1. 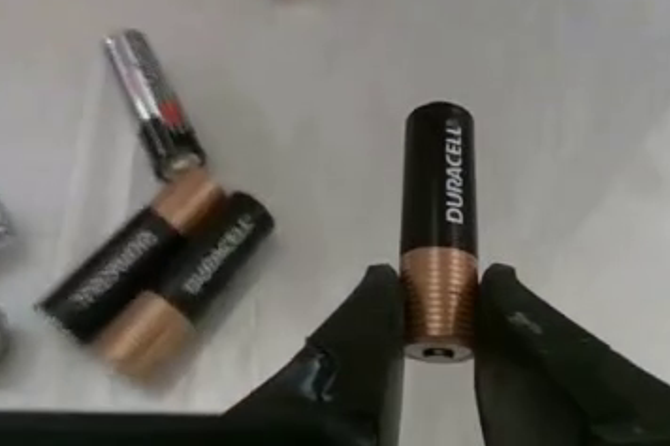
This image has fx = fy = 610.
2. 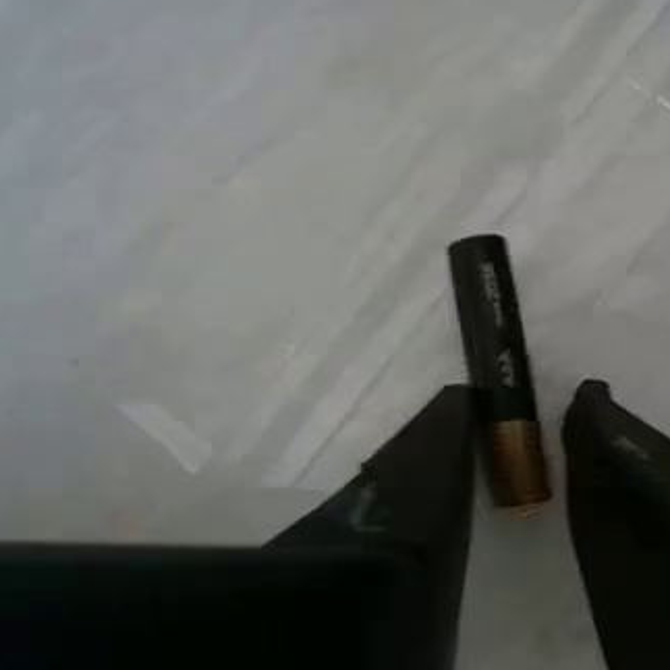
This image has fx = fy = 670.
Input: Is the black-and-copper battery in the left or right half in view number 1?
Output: right
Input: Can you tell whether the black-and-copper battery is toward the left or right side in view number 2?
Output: right
